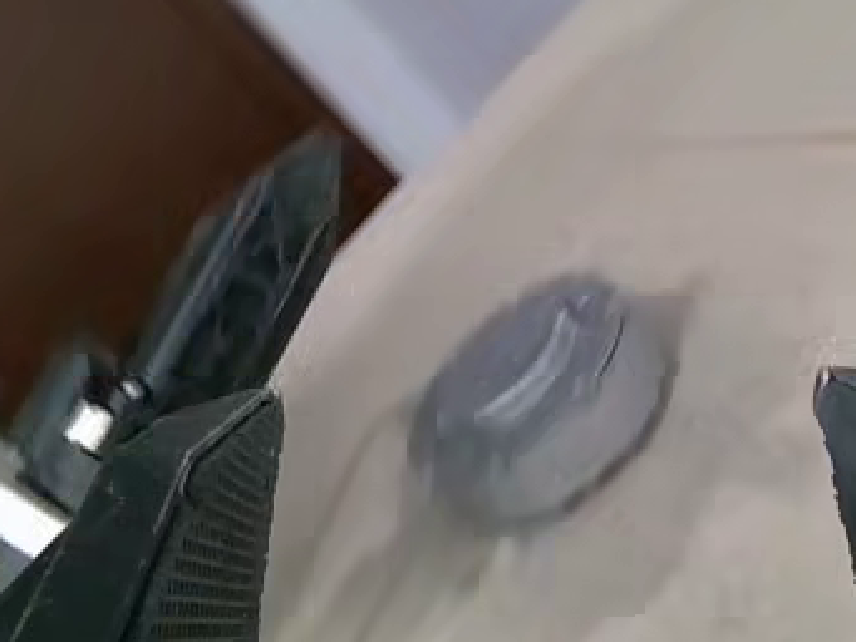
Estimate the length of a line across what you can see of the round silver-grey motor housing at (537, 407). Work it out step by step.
Physical size ~ 10.7 cm
Edge pixels: (440, 505), (646, 299)
Apparent size = sqrt((646 - 440)**2 + (505 - 299)**2) = 291 px
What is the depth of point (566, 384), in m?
0.319
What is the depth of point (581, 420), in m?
0.316
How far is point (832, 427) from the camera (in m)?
0.102
